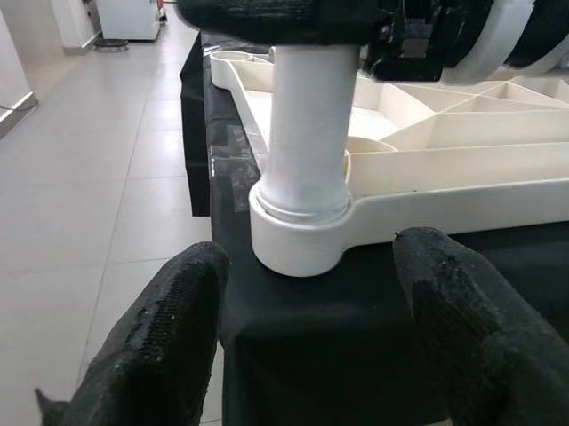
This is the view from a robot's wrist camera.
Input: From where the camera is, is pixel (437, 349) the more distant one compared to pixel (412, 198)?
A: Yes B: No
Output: B: No
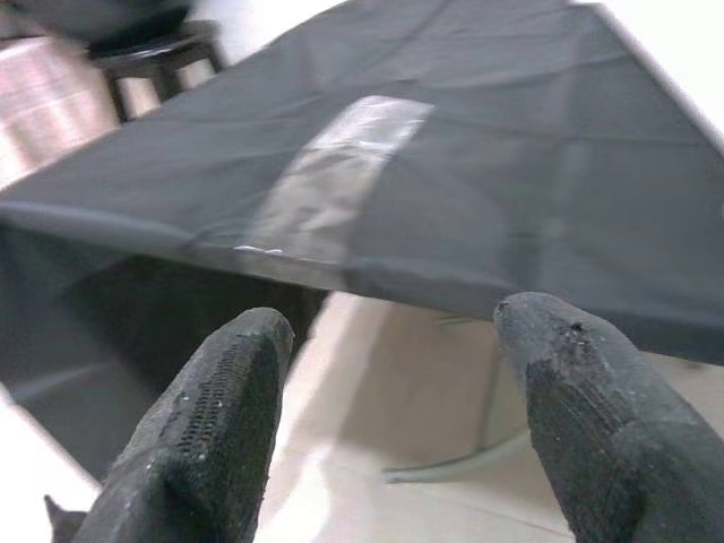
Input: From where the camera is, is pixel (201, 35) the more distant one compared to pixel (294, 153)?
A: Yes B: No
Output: A: Yes
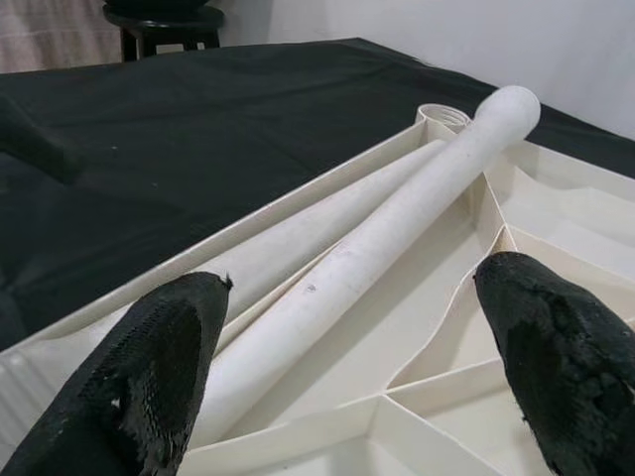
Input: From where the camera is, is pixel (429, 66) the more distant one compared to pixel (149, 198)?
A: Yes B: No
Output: A: Yes
